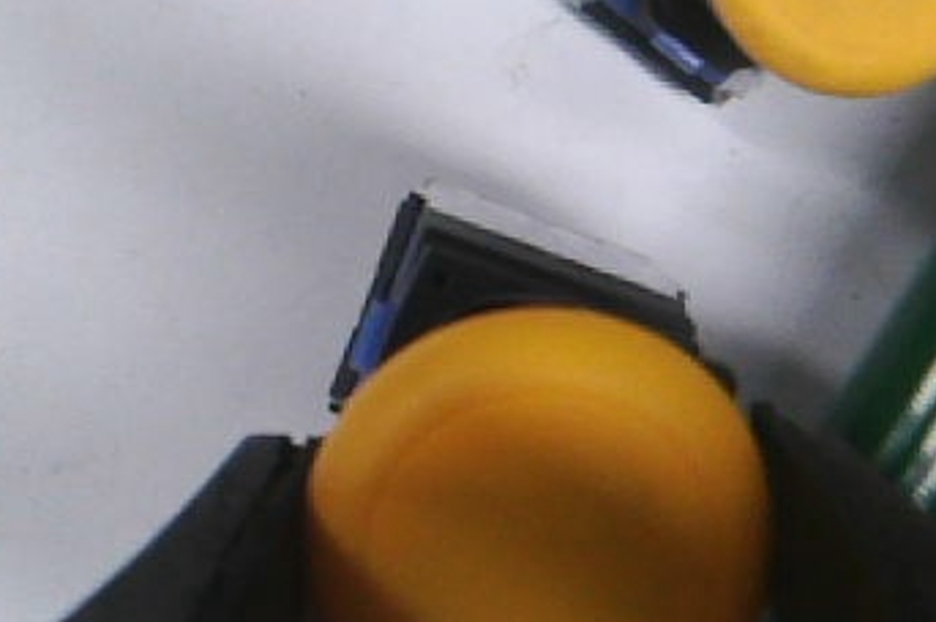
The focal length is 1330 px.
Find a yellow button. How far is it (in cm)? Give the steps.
Pixel: (538, 536)
Endpoints: (309, 537), (768, 537)
Span in pixels = 768 − 309 = 459 px
Actual span ≈ 3.9 cm
Distance from the camera = focal length × actual span / span in pixels = 1330 × 3.9 / 459 = 11.3 cm
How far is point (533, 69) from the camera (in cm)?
22.2
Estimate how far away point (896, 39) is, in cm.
15.3
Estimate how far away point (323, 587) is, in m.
0.112
